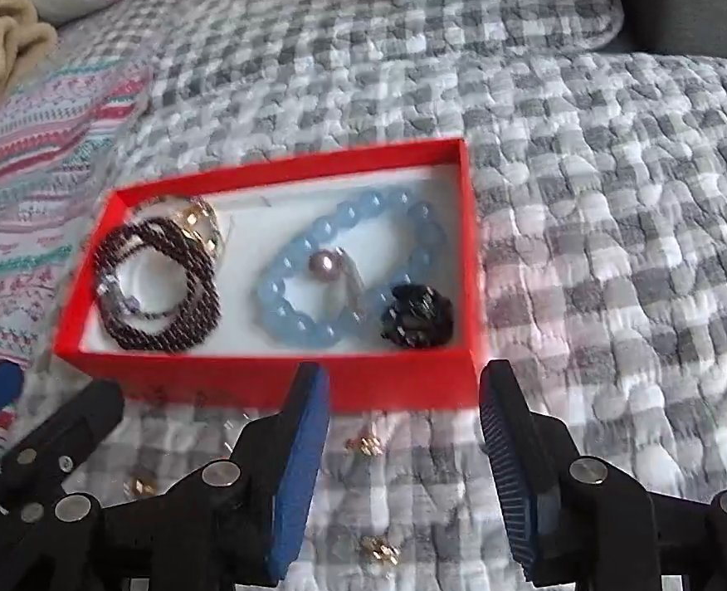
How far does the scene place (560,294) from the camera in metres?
0.207

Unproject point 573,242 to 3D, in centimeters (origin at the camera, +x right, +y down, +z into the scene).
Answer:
(9.5, -2.3, 21.7)

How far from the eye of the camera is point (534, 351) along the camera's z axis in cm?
19.9

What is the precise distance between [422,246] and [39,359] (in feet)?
0.853

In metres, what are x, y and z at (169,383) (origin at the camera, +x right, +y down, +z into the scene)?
(-0.083, 0.039, 0.205)

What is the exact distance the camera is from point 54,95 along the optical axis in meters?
0.543

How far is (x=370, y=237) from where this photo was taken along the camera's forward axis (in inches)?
8.03

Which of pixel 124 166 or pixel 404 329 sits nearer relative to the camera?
pixel 404 329

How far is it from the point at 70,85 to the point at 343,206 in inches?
22.03

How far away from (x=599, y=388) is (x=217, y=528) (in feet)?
0.524

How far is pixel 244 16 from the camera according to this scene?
17.98 inches

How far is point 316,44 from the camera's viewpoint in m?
0.384

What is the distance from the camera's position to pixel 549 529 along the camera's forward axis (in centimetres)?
6.9

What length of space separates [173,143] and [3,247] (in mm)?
253

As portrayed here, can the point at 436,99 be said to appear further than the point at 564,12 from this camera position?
No

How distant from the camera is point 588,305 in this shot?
0.201m

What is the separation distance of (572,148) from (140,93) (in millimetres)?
400

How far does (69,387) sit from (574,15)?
43.2 cm

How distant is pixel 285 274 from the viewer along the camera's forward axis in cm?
20.4

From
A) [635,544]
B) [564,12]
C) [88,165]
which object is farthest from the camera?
[88,165]

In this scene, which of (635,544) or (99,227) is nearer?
(635,544)

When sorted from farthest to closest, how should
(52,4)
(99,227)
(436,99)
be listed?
(52,4) > (436,99) > (99,227)

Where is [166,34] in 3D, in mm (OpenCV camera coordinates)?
(-225, -281, 481)
